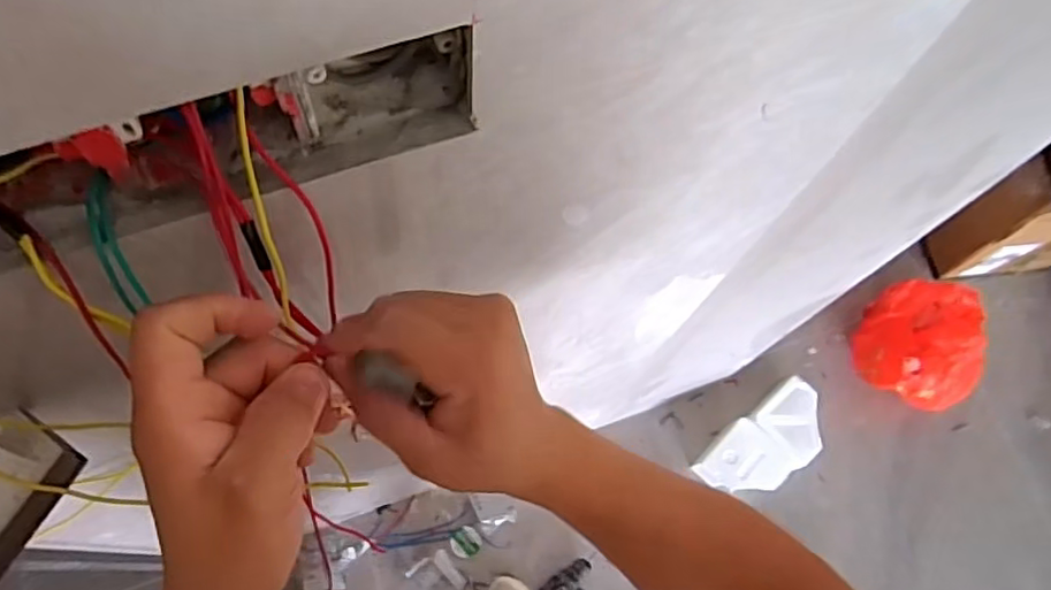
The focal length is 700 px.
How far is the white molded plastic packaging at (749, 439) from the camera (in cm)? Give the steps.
Opposite edges: (704, 482), (816, 391)
Real span ≈ 31.8 cm
Span in the image = √((816 - 704)² + (482 - 391)²) = 144 px
Distance from the camera = focal length × real span / span in the image = 700 × 31.8 / 144 = 154.6 cm
